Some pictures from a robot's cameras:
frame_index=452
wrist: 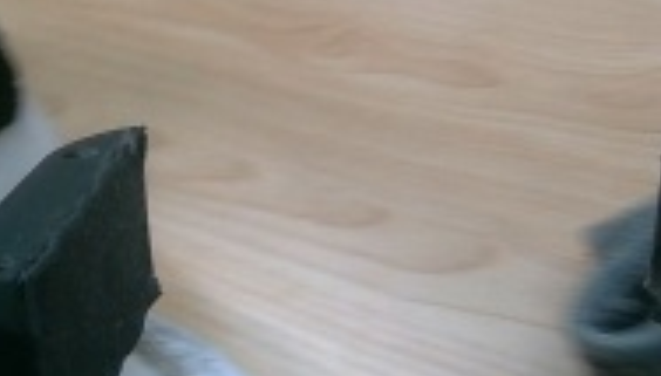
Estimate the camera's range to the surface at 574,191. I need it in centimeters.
21.0 cm
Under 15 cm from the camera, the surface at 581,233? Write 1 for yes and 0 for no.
0
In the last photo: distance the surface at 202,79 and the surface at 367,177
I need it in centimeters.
8.0 cm
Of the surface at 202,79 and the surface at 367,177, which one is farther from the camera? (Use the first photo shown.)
the surface at 202,79
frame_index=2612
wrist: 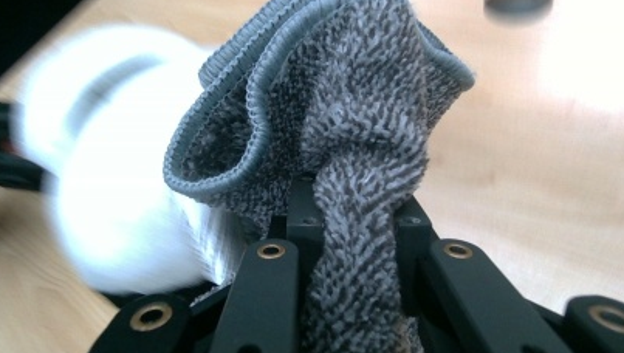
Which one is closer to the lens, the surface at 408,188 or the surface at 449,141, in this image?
the surface at 408,188
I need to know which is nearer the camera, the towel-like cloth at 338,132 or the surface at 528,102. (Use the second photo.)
the towel-like cloth at 338,132
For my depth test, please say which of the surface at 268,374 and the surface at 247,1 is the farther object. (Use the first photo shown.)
the surface at 247,1
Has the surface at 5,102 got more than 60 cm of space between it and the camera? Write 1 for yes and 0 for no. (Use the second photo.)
0
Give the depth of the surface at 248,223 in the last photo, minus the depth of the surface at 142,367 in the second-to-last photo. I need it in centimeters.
-10.8 cm
